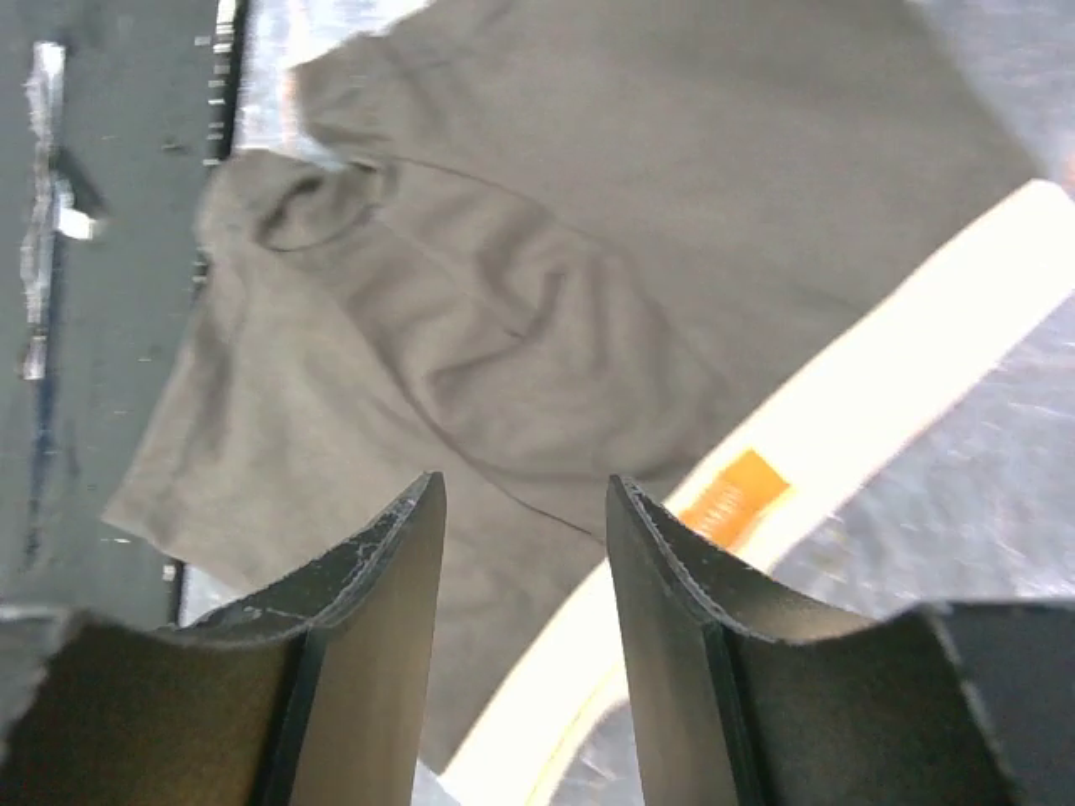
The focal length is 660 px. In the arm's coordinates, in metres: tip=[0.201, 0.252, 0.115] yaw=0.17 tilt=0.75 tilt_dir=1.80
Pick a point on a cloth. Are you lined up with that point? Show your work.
Cloth: pixel (602, 217)
Going straight down, the gripper lands at: (543, 427)
Offset right in the image: about 0.021 m
Offset up in the image: about 0.077 m
Image right, in the arm's axes = (cos(yaw), sin(yaw)) = (cos(0.17), sin(0.17)) = (0.986, 0.169)
Image up, in the arm's axes = (-sin(yaw), cos(yaw)) = (-0.169, 0.986)
Move = offset right * image right + offset up * image up = 0.021 * (0.986, 0.169) + 0.077 * (-0.169, 0.986) = (0.008, 0.079) m
New position = tip + move = (0.201, 0.252) + (0.008, 0.079) = (0.209, 0.331) m
Distance to move = sqrt(0.008^2 + 0.079^2) = 0.079 m
Lined up (within 0.02 m)? 0.079 >= 0.02, so no
